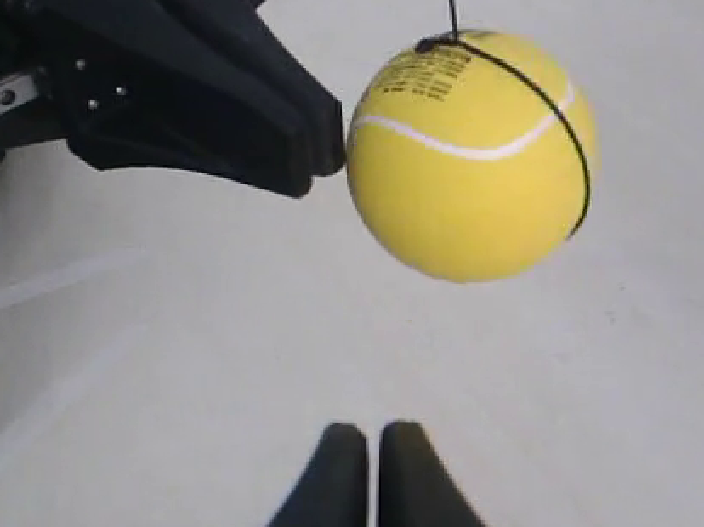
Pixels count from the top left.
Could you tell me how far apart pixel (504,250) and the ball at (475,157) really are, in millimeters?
21

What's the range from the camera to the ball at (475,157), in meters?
0.161

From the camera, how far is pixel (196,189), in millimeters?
576

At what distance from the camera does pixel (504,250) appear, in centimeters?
16.8

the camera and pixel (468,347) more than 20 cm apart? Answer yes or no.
Yes

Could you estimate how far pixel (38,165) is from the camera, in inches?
24.9

